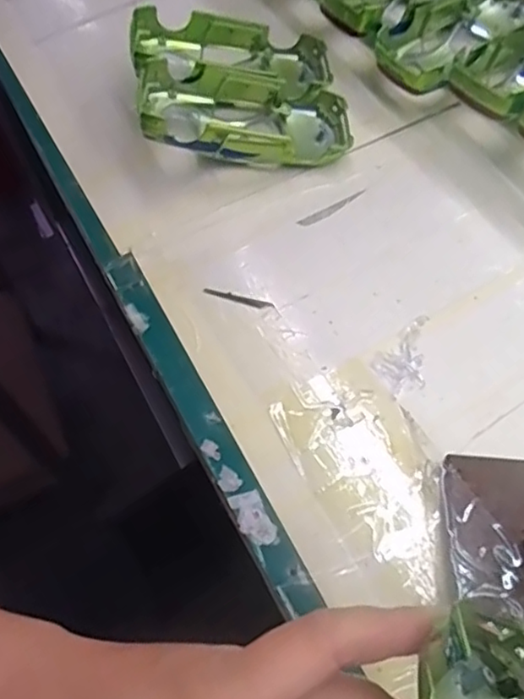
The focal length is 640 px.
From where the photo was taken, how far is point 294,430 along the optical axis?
1.058 feet

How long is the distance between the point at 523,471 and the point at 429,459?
42 mm

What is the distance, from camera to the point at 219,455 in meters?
0.318

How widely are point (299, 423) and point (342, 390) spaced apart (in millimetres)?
29

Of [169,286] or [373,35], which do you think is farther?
[373,35]

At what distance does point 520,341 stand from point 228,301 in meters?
0.159

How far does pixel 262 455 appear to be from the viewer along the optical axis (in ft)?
1.038

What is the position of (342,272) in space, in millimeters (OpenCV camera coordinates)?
(46, -44, 366)

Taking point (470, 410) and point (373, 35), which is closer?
point (470, 410)

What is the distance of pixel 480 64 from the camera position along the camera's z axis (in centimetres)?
41.2

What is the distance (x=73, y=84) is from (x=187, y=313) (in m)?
0.211

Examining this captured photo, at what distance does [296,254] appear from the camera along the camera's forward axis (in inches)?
14.59

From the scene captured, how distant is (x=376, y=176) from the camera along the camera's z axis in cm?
40.3

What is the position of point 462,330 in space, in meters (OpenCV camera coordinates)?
(0.109, -0.011, 0.347)

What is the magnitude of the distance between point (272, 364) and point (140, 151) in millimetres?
175

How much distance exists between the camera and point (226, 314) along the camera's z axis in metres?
0.356

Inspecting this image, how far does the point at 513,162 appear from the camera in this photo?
0.406 m

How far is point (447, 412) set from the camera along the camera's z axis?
1.066ft

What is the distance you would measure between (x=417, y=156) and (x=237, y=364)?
0.188 metres

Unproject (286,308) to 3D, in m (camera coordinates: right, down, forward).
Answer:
(0.014, -0.023, 0.355)

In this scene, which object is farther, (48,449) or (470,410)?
(48,449)

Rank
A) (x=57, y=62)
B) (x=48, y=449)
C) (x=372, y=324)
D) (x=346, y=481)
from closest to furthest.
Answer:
(x=346, y=481) < (x=372, y=324) < (x=57, y=62) < (x=48, y=449)

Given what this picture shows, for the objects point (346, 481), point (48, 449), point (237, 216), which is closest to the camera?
point (346, 481)
